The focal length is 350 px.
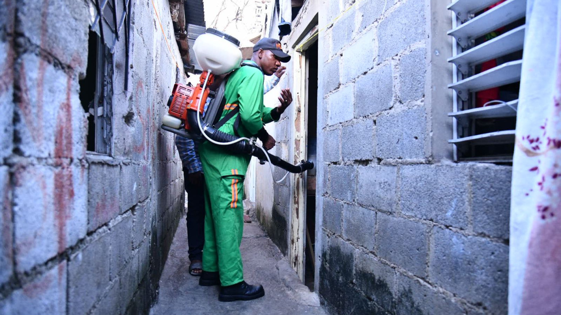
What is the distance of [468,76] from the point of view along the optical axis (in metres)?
1.49

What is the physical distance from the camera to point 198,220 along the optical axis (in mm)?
3213

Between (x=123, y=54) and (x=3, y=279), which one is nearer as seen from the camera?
(x=3, y=279)

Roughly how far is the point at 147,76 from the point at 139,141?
0.54 m

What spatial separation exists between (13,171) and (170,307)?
2084mm

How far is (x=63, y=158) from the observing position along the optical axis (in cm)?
96

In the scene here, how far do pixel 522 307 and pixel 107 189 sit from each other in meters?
1.45

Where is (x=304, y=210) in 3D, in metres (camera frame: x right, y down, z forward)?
(0.22, 0.50, 3.29)

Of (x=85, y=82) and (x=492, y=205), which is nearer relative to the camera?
(x=492, y=205)

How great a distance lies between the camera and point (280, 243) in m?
3.97

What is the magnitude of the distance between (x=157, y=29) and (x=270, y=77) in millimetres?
1610

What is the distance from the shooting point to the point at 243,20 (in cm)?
1634

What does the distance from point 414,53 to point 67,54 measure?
4.62 ft

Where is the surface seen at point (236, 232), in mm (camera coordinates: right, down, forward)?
(-339, 572, 2650)

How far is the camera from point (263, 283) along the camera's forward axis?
10.1 feet

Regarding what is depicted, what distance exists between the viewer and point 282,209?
3967 mm

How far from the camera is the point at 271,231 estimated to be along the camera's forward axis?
4523 millimetres

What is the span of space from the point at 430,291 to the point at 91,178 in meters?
1.42

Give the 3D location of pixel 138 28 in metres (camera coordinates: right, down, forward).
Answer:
(-0.83, -0.75, 2.02)

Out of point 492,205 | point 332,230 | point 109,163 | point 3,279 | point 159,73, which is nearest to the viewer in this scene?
point 3,279

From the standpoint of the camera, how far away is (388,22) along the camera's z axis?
72.7 inches

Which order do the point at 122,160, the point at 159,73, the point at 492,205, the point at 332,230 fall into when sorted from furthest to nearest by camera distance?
1. the point at 159,73
2. the point at 332,230
3. the point at 122,160
4. the point at 492,205

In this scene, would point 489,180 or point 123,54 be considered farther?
point 123,54
